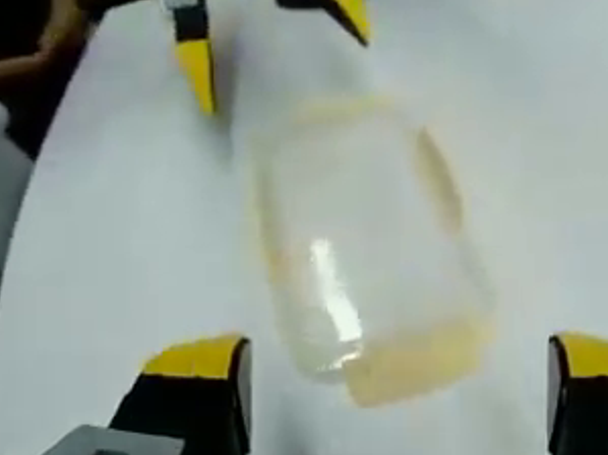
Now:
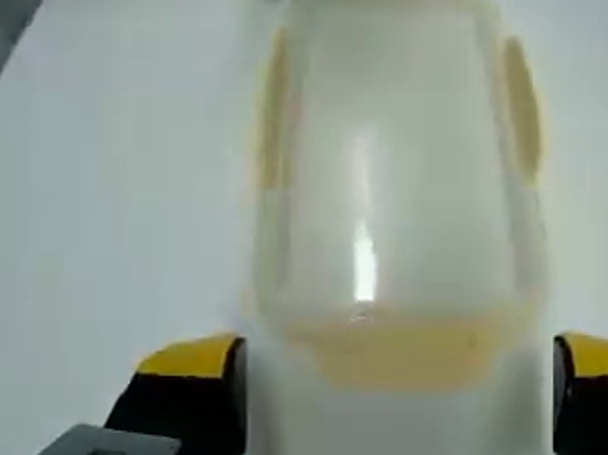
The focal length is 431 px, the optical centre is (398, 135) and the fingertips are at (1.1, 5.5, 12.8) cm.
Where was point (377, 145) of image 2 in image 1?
[343, 238]
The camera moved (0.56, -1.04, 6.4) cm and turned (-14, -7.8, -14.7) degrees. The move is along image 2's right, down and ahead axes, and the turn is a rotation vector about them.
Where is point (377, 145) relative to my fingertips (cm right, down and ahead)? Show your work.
Same point in image 1: (343, 238)
Lens distortion: too large to triangulate
Estimated depth ≈ 18.3 cm
Right of the camera = (x − centre x) × depth ÷ focal length = (377 − 398) × 18.3 ÷ 431 = -0.9 cm
Down from the camera = (y − centre y) × depth ÷ focal length = (145 − 135) × 18.3 ÷ 431 = 0.4 cm
Offset = (right, down, depth) − fingertips = (-0.9, 0.4, 18.3) − (1.1, 5.5, 12.8) = (-2.0, -5.1, 5.5) cm
If I closed now, would that point be between the fingertips? no
